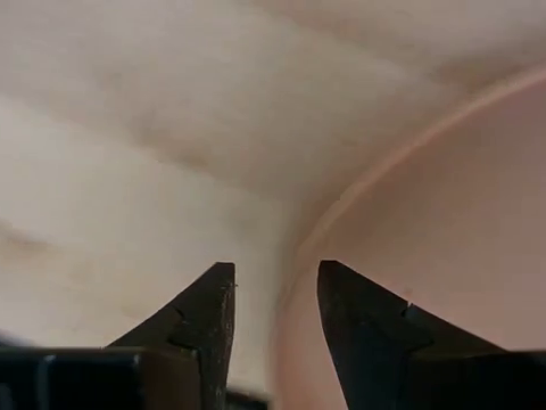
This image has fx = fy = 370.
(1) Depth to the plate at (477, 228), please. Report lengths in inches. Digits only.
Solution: 4.2
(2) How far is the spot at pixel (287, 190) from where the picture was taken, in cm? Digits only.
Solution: 10.7
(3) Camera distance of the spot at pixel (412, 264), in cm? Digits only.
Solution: 11.4
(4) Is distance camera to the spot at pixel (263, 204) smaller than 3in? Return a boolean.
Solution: false
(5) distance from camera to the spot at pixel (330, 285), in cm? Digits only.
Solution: 9.4
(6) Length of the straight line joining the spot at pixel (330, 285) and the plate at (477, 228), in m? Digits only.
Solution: 0.047
